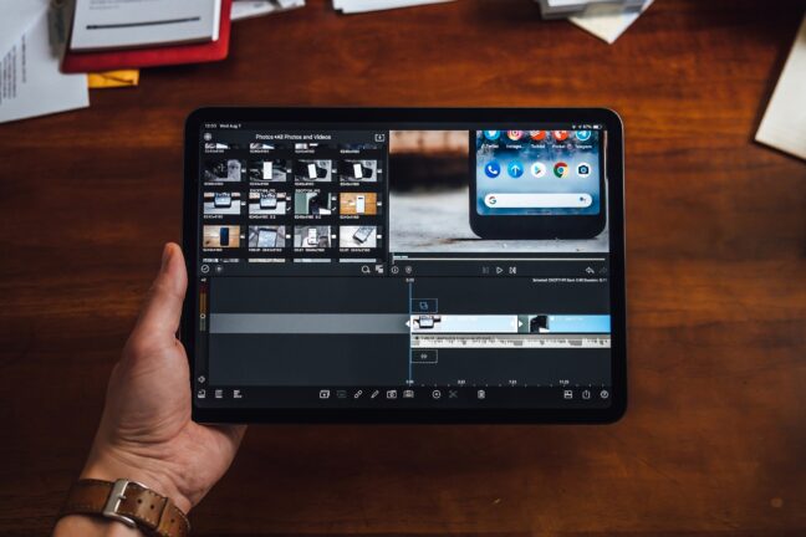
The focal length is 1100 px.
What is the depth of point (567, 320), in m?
0.62
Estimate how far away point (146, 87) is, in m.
0.73
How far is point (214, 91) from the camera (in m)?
0.73
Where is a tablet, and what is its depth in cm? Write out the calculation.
Position in the image: (404, 265)
Edges: (188, 261), (621, 269)
Apparent size = √((621 - 188)² + (269 - 261)²) = 433 px
Physical size ≈ 24.6 cm
Depth = focal length × physical size / apparent size = 1100 × 24.6 / 433 = 62.5 cm
